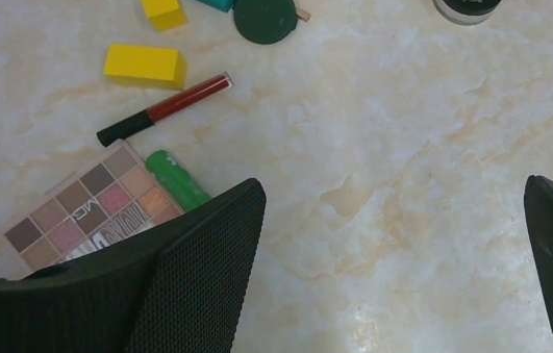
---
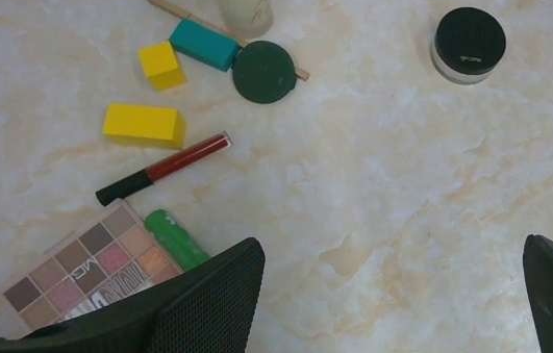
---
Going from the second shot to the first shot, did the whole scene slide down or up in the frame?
up
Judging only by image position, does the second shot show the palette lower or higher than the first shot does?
lower
